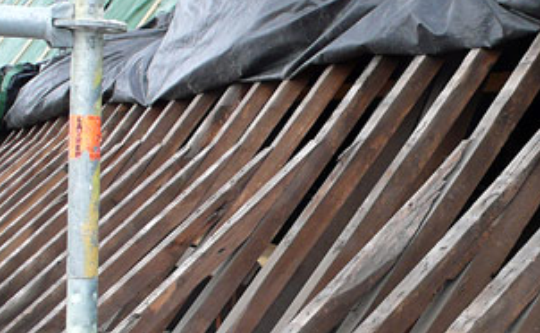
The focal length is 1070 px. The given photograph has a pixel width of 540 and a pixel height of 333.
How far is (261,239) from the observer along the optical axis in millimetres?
4136

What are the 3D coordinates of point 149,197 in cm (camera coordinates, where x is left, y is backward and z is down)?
(56, -510, 15)

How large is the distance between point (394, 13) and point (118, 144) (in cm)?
252

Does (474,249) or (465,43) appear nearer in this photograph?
(474,249)

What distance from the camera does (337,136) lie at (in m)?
4.11

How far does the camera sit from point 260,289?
3896 millimetres

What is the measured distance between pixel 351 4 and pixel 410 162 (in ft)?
3.47

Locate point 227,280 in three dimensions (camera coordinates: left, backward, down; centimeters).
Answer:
(16, -416, 44)

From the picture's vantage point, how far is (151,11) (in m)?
8.37

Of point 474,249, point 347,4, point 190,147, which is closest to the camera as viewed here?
point 474,249

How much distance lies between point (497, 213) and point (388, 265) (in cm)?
45

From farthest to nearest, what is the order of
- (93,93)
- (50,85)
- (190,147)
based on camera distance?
(50,85) > (190,147) > (93,93)

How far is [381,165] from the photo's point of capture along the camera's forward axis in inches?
158

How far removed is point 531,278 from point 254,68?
100 inches

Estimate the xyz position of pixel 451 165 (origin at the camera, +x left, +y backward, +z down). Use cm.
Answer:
(-58, -337, 0)

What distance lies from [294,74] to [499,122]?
5.24ft

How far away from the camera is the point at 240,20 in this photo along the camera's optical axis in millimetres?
5163

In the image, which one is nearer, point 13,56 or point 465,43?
point 465,43

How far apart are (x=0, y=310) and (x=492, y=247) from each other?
3012 millimetres

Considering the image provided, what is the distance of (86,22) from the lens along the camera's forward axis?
2337mm

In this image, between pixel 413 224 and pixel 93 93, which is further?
pixel 413 224

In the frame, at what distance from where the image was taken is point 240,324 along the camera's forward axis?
388 cm

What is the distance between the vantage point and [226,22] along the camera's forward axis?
210 inches
